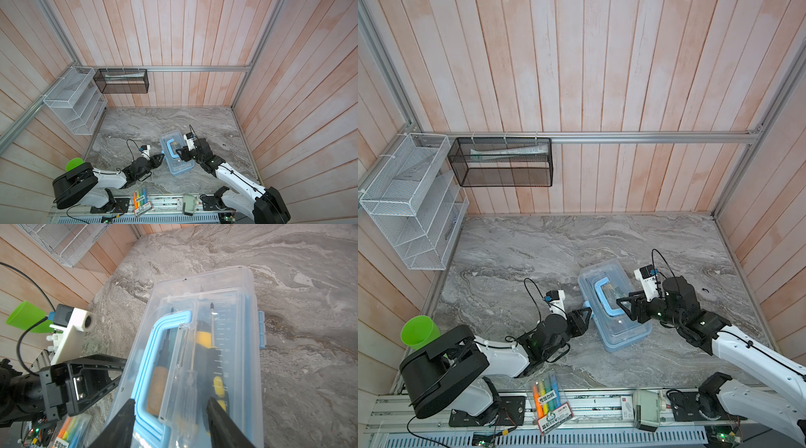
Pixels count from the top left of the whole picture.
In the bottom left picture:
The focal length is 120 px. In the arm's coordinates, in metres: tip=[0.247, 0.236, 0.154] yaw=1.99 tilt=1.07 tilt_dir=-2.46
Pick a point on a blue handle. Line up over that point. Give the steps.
Blue handle: pixel (150, 356)
Where the gripper would land: (177, 405)
Error right in the image: about -0.026 m
Error up in the image: about 0.044 m
Image right, in the arm's axes = (cos(yaw), sin(yaw)) = (cos(1.99), sin(1.99)) = (-0.407, 0.913)
Image up, in the arm's axes = (-sin(yaw), cos(yaw)) = (-0.913, -0.407)
Move = error right * image right + error up * image up = -0.026 * (-0.407, 0.913) + 0.044 * (-0.913, -0.407) = (-0.030, -0.042) m
New position = tip + move = (0.247, 0.236) + (-0.030, -0.042) = (0.217, 0.194) m
Distance to move = sqrt((-0.030)^2 + (-0.042)^2) = 0.052 m
Lined up to begin with (within 0.02 m)? 0.052 >= 0.02, so no
